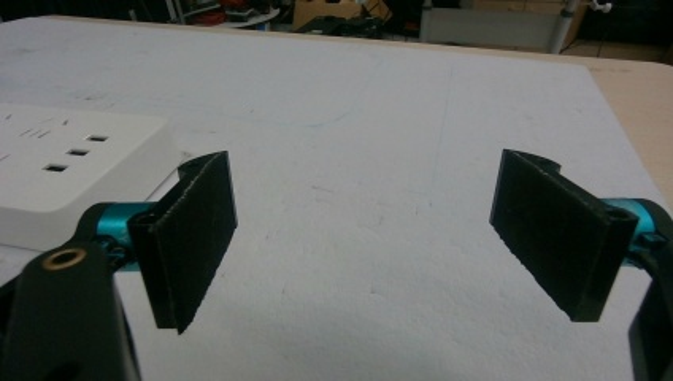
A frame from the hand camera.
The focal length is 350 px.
range to the point at (580, 96) ... 29 centimeters.
range to the point at (396, 173) ... 21 centimeters.
range to the point at (208, 157) ... 10 centimeters.
range to the point at (503, 319) ... 13 centimeters.
